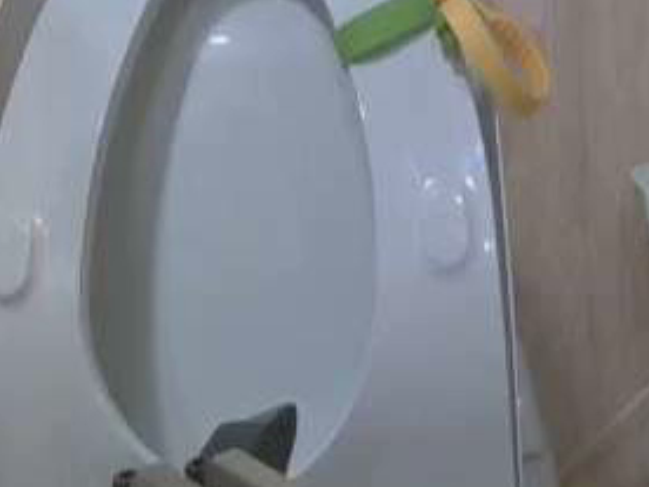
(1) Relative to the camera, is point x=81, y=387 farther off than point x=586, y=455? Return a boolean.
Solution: false
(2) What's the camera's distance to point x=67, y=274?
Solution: 558 mm
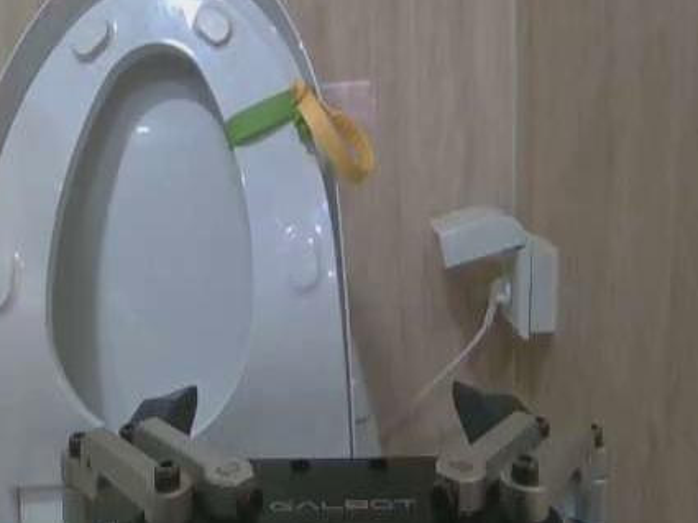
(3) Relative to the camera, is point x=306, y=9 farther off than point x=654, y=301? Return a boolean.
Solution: true
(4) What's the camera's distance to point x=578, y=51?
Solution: 670 mm
